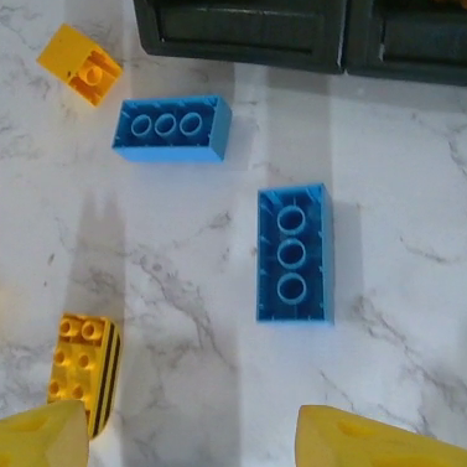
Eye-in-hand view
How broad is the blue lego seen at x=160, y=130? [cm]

Roughly 3.6cm.

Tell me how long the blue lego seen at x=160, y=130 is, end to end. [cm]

Best guess, 6.7cm.

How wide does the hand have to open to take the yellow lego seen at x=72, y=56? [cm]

My estimate is 3.1cm.

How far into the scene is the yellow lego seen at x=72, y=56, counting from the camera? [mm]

Looks like 306mm.

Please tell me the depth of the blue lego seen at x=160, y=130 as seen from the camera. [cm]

Looks like 27.5cm.

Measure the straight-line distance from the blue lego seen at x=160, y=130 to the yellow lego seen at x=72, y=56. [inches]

Straight line: 3.3in.

